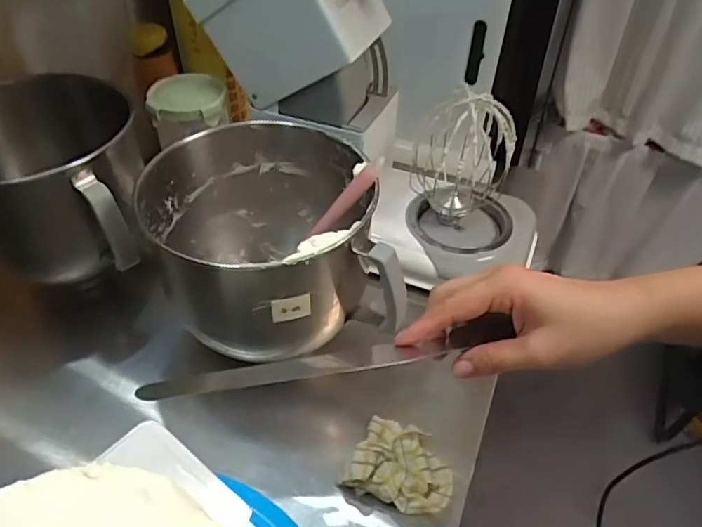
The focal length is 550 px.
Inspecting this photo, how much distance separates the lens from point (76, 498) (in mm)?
297

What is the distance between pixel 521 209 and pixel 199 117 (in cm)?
45.0

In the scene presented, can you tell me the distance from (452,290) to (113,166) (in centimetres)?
44.9

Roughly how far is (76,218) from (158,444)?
0.981 ft

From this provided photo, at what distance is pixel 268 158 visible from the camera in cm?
62.8

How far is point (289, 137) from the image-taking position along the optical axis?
60.8 centimetres

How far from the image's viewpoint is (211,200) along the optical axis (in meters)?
0.677

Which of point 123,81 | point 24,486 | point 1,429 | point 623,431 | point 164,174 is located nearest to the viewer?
point 24,486

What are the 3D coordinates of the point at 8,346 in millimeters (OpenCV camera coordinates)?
(-558, 134, 899)

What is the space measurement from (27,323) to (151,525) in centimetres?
68.6

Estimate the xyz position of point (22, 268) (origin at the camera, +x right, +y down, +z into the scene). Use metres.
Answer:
(-0.367, 0.006, 0.616)

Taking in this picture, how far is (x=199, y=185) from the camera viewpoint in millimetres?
630

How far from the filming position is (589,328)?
0.330 metres

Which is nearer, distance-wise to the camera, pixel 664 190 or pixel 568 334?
pixel 568 334

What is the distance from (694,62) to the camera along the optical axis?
1176 millimetres

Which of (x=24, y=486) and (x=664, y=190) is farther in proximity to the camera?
(x=664, y=190)

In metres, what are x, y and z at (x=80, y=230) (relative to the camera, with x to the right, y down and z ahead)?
(-0.297, -0.037, 0.606)

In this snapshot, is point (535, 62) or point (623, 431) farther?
point (623, 431)

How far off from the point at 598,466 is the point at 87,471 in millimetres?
1342

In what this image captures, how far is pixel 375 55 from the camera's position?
2.138 ft

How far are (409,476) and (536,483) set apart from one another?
96.8cm

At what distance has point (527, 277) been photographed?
34.2 cm

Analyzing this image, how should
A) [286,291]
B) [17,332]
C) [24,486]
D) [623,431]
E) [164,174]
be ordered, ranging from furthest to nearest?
[623,431]
[17,332]
[164,174]
[286,291]
[24,486]
